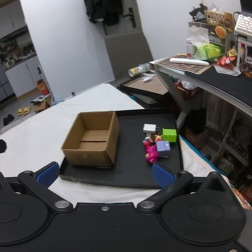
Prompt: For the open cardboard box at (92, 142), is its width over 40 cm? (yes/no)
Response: no

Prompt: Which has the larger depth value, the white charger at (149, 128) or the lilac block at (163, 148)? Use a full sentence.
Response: Looking at the white charger at (149, 128) and the lilac block at (163, 148), the one further back is the white charger.

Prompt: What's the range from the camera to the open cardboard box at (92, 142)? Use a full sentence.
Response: Seen from the camera, the open cardboard box at (92, 142) lies at a depth of 59.4 cm.

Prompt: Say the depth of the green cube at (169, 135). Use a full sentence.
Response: The estimated depth of the green cube at (169, 135) from the camera is 47.1 cm.

